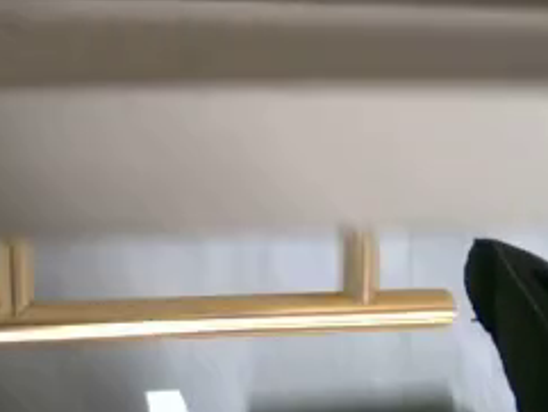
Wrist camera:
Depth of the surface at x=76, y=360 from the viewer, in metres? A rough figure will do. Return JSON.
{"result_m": 0.57}
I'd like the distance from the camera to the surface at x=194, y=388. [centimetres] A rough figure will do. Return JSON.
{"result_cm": 60}
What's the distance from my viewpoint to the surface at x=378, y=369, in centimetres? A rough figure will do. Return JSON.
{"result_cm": 65}
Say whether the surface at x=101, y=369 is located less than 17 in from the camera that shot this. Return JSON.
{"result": false}
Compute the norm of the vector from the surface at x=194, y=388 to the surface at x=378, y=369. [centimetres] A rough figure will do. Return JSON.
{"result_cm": 16}
